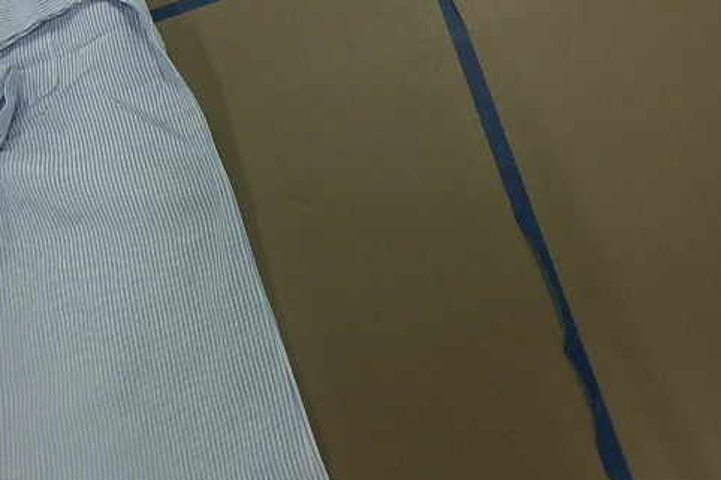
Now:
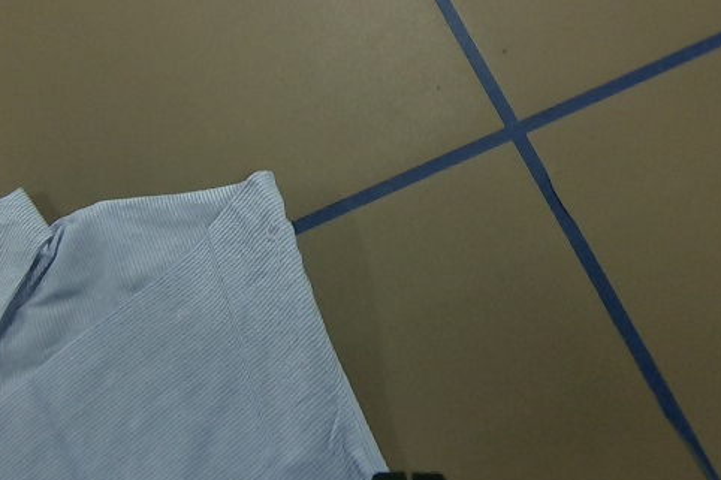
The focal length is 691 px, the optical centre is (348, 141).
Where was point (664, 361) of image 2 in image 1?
[529, 169]
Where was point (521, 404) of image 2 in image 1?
[362, 199]
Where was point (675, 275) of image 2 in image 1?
[562, 82]
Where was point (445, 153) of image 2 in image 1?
out of view
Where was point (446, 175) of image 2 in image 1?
out of view
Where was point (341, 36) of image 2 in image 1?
out of view
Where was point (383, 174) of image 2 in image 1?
out of view
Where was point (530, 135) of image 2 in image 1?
out of view
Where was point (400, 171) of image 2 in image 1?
out of view
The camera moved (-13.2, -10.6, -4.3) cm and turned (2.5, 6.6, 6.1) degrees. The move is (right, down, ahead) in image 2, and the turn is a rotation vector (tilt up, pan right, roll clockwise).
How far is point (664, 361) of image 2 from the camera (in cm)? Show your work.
In image 1: (529, 169)
Lens distortion: small
Without the rotation = (529, 169) rotated by (-2.5, -6.6, -6.1) degrees = (450, 183)
Shift in x = 450 - 664 = -214 px
Pixels from centre = 450 - 348 = 102 px
Depth = (focal length · move right - pixels from centre · move ahead) / shift = (691 · (-13.2) - 102 · (-4.3)) / (-214) = (-9121.2 - (-438.6)) / (-214) = -8682.6 / (-214) = 40.6 cm
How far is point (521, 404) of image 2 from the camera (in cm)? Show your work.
In image 1: (362, 199)
Lens distortion: small
Without the rotation = (362, 199) rotated by (-2.5, -6.6, -6.1) degrees = (290, 232)
Shift in x = 290 - 521 = -231 px
Pixels from centre = 290 - 348 = -58 px
Depth = (focal length · move right - pixels from centre · move ahead) / shift = (691 · (-13.2) - (-58) · (-4.3)) / (-231) = (-9121.2 - 249.4) / (-231) = -9370.6 / (-231) = 40.6 cm
